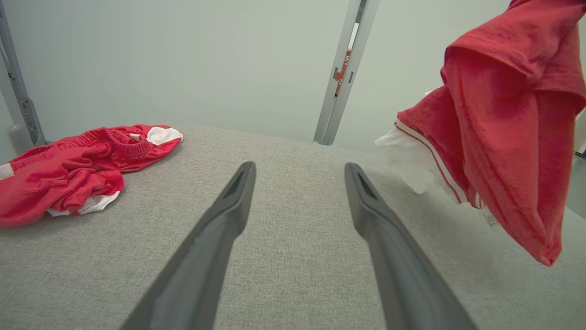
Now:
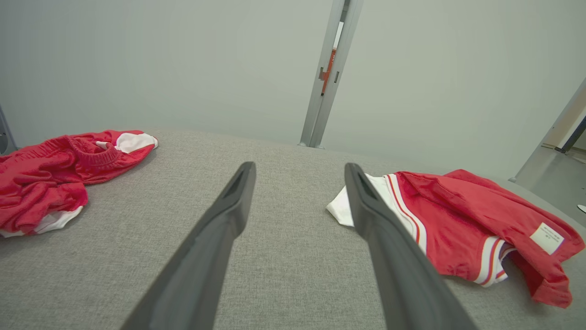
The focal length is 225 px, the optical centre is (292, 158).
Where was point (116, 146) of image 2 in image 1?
[147, 139]
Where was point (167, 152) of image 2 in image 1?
[192, 146]
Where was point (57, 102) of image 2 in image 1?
[85, 99]
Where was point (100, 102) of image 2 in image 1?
[124, 100]
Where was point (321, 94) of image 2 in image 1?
[335, 94]
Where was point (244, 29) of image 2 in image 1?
[262, 30]
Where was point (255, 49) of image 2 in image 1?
[272, 50]
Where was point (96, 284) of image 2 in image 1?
[135, 259]
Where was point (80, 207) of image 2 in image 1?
[118, 192]
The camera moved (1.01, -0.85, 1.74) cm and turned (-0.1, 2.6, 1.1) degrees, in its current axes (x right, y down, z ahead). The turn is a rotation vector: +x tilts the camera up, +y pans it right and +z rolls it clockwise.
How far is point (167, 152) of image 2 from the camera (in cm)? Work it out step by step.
Match in image 1: (192, 146)
Lens distortion: small
Without the rotation = (192, 146) rotated by (0.1, -2.6, -1.1) degrees = (179, 147)
Shift in x = 179 - 167 = 12 px
Pixels from centre = 179 - 292 = -113 px
Depth = (focal length * move right - pixels from centre * move ahead) / shift = (225 * 1.01 - (-113) * 1.74) / 12 = (227.25 - (-196.62)) / 12 = 423.87 / 12 = 35.3 cm
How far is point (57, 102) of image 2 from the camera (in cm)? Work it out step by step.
Match in image 1: (85, 99)
Lens distortion: too large to triangulate
Depth by eye ~ 65.9 cm
